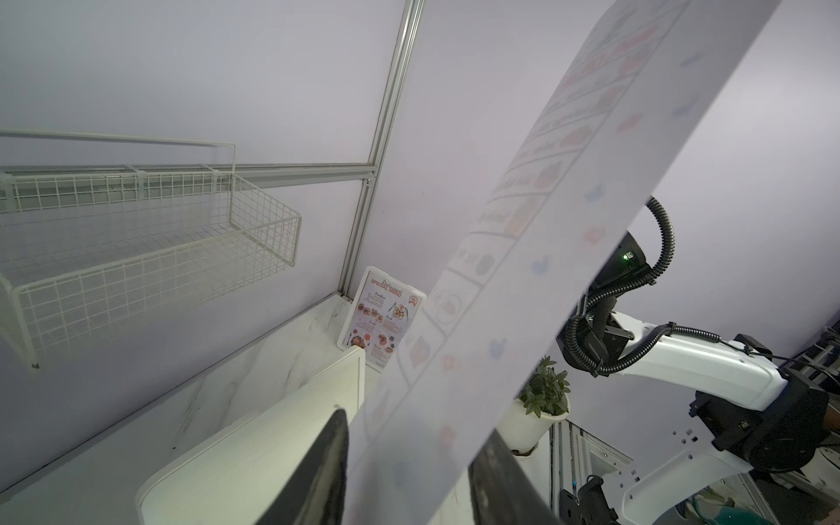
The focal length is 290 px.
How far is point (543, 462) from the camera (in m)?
0.687
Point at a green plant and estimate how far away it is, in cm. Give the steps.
Pixel: (544, 392)
Edges: (535, 414), (563, 371)
Apparent size = sqrt((563 - 535)^2 + (414 - 371)^2) = 51 px
True size ≈ 10.8 cm
Distance = focal length * true size / apparent size = 290 * 10.8 / 51 = 61.4 cm
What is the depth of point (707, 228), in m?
0.593
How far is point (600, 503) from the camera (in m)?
0.492
